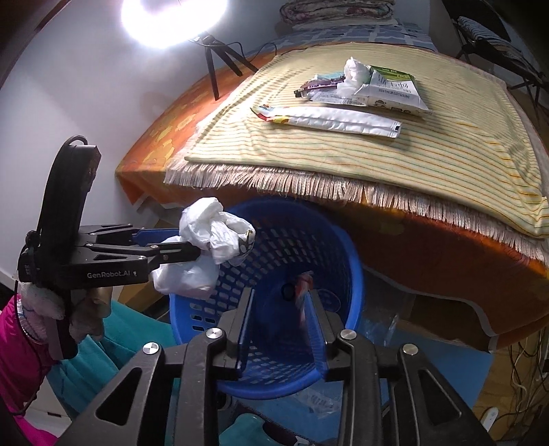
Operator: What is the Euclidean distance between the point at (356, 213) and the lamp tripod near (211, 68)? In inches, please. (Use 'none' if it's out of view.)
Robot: 19.7
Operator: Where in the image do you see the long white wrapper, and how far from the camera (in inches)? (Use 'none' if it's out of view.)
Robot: (336, 120), 8.2 inches
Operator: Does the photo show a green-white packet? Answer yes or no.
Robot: Yes.
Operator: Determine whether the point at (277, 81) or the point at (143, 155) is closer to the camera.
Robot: point at (277, 81)
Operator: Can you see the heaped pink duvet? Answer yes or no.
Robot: No.
